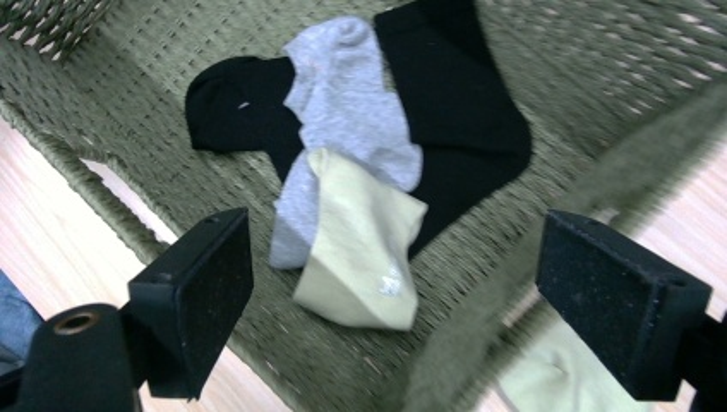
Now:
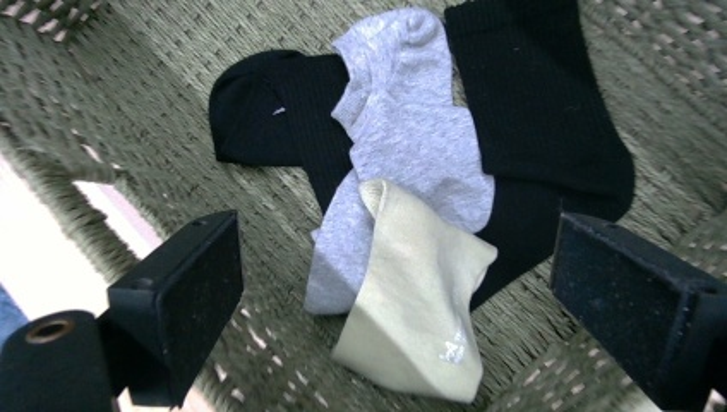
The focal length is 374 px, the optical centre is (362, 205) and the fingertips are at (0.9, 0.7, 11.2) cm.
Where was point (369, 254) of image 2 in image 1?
[318, 212]
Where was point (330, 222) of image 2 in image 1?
[287, 191]
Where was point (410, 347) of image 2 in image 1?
[356, 286]
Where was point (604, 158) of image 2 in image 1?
[507, 125]
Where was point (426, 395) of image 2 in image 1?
[372, 327]
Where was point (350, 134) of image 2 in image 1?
[300, 118]
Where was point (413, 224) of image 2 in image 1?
[351, 181]
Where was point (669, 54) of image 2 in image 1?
[546, 41]
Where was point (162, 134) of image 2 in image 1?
[145, 133]
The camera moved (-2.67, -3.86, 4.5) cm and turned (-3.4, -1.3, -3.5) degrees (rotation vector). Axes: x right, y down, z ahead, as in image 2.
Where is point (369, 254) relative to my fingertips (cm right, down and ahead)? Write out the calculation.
Match in image 1: (318, 212)
Lens distortion: small
With the camera's turn undone = (318, 212) rotated by (3.4, 1.3, 3.5) degrees = (327, 187)
Parallax in y = 187 − 254 = -67 px
Pixels from centre = 187 − 205 = -18 px
Depth = (focal length × move down − pixels from centre × move ahead) / parallax = (374 × (-3.86) − (-18) × 4.5) / (-67) = (-1443.64 − (-81)) / (-67) = -1362.64 / (-67) = 20.3 cm
Right of the camera = (x − centre x) × depth / focal length = (369 − 362) × 20.3 / 374 = 0.4 cm
Down from the camera = (y − centre y) × depth / focal length = (254 − 205) × 20.3 / 374 = 2.7 cm
From the fingertips = (right, down, depth) − fingertips = (0.4, 2.7, 20.3) − (0.9, 0.7, 11.2) = (-0.5, 2.0, 9.1) cm
Is that point where the fingertips would close? no
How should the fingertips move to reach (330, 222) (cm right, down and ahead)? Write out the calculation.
Match in image 1: (287, 191)
Lens distortion: small
With the camera's turn undone = (287, 191) rotated by (3.4, 1.3, 3.5) degrees = (297, 165)
Parallax in y = 165 − 222 = -57 px
Pixels from centre = 165 − 205 = -40 px
Depth = (focal length × move down − pixels from centre × move ahead) / parallax = (374 × (-3.86) − (-40) × 4.5) / (-57) = (-1443.64 − (-180)) / (-57) = -1263.64 / (-57) = 22.2 cm
Right of the camera = (x − centre x) × depth / focal length = (330 − 362) × 22.2 / 374 = -1.9 cm
Down from the camera = (y − centre y) × depth / focal length = (222 − 205) × 22.2 / 374 = 1.0 cm
From the fingertips = (right, down, depth) − fingertips = (-1.9, 1.0, 22.2) − (0.9, 0.7, 11.2) = (-2.8, 0.3, 11.0) cm
Is that point where the fingertips would close? no
